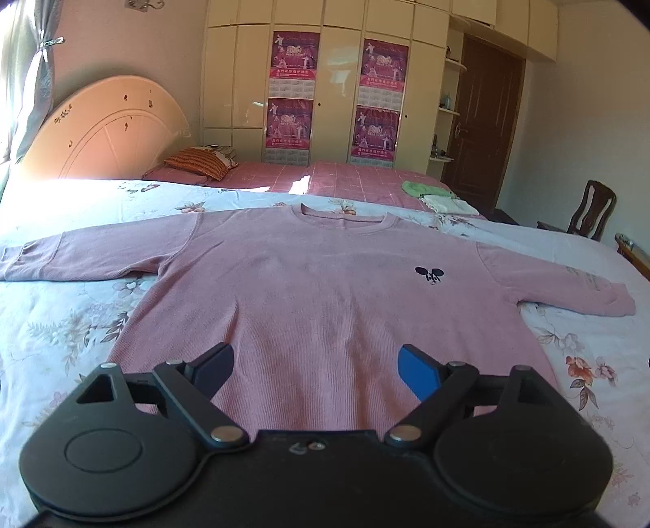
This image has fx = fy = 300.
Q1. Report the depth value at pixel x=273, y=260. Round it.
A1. Estimated at 41 cm.

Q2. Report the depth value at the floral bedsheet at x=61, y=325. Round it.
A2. Estimated at 26 cm.

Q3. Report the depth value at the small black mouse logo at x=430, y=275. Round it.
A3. Estimated at 42 cm.

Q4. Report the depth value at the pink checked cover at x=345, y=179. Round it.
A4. Estimated at 167 cm.

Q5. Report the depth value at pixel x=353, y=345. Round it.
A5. Estimated at 29 cm.

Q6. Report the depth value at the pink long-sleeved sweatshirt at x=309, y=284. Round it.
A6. Estimated at 38 cm.

